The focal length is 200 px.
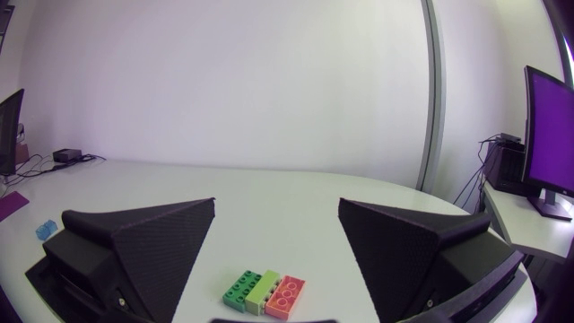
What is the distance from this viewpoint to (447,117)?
78.6 centimetres

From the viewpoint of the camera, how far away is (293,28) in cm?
69.1

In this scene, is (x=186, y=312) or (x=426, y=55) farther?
(x=426, y=55)

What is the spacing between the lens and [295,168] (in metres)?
0.815

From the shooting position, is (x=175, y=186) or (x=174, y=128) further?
(x=174, y=128)

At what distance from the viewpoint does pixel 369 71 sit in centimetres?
72.9

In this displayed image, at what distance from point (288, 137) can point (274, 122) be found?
0.257ft

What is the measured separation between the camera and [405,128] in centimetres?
78.2

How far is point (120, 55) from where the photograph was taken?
685mm

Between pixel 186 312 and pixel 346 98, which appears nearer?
pixel 186 312

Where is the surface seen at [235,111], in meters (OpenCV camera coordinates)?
(-0.169, -0.151, 0.763)

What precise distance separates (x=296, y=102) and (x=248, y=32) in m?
0.338

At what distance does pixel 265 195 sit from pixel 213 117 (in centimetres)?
39.1

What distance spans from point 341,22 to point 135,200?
95.0cm

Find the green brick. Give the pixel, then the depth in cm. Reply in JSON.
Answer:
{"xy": [242, 290], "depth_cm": 21.9}

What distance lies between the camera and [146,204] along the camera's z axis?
443 mm

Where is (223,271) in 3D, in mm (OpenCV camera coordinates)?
(-87, 188, 272)

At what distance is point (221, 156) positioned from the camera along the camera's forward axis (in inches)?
31.54
